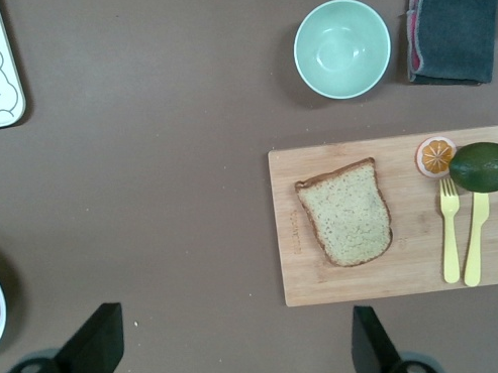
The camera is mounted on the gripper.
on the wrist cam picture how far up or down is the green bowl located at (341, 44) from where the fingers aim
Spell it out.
Up nineteen centimetres.
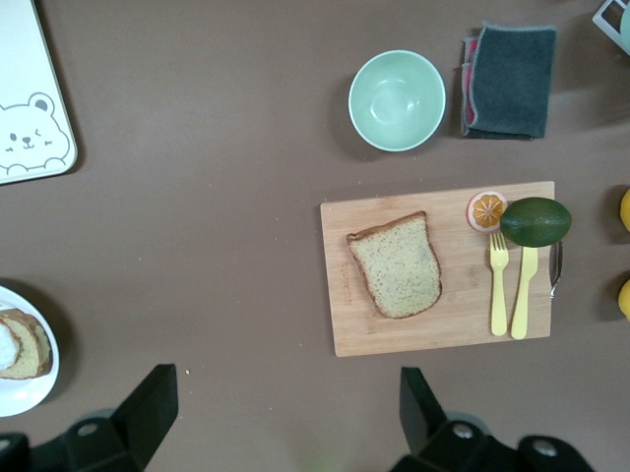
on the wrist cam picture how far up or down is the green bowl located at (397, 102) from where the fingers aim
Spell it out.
Up twenty centimetres.
